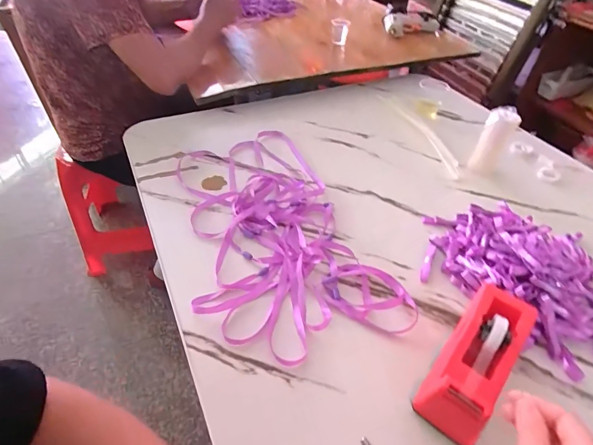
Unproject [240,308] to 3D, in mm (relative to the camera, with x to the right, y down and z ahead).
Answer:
(-69, 105, 434)

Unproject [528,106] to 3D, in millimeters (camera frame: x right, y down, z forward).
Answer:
(1128, -561, 1701)

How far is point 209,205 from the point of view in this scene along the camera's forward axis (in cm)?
56.1

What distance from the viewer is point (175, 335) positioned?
3.843 feet

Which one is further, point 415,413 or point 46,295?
point 46,295

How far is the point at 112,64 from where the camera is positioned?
0.79m

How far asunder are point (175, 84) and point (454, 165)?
0.69 meters

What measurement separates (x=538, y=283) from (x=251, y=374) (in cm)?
36.4

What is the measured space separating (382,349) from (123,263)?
1.17m

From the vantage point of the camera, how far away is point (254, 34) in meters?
1.14

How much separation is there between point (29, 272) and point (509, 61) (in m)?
2.18

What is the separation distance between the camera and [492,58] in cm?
168.4

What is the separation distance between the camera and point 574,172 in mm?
681

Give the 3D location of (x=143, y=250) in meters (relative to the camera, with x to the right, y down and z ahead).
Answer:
(-0.559, 0.104, 1.286)

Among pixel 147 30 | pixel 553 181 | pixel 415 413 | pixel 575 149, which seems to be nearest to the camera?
pixel 415 413

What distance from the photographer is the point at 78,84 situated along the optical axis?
84.7 cm

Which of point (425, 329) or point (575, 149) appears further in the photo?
point (575, 149)

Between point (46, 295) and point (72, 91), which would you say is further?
point (46, 295)

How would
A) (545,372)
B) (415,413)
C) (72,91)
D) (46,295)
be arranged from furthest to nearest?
(46,295) → (72,91) → (545,372) → (415,413)

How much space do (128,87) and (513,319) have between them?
87.8cm

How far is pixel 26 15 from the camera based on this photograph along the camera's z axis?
0.76m

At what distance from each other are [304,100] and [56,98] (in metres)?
0.63

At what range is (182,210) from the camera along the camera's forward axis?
555 mm
